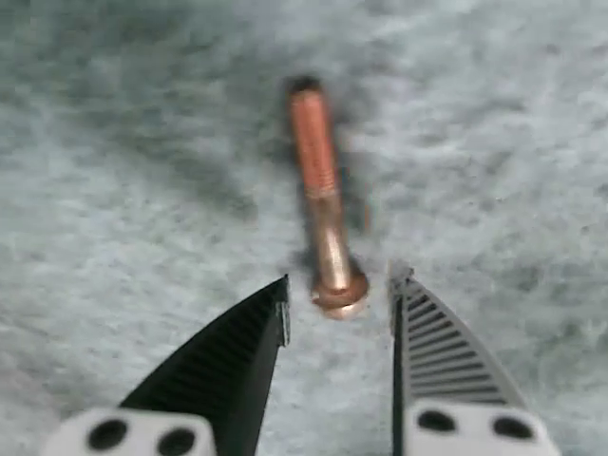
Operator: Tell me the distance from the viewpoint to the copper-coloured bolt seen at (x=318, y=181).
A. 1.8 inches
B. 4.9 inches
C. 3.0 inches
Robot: B
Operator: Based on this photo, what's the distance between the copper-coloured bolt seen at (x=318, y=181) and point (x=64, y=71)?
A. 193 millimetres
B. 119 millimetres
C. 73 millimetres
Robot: C
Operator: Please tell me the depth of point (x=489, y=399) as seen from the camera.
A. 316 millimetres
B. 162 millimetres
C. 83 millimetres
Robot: C
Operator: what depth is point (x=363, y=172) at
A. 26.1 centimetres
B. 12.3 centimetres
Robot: B
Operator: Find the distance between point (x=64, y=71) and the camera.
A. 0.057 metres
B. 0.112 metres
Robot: B
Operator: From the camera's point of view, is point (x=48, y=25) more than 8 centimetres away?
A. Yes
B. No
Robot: A
